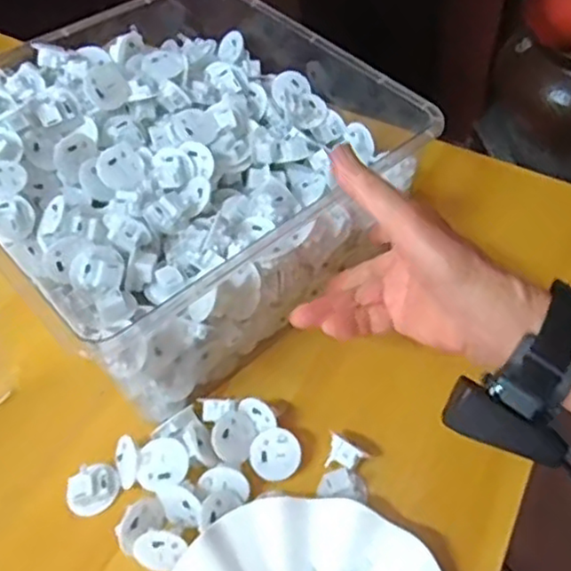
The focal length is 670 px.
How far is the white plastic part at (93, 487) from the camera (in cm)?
43.4
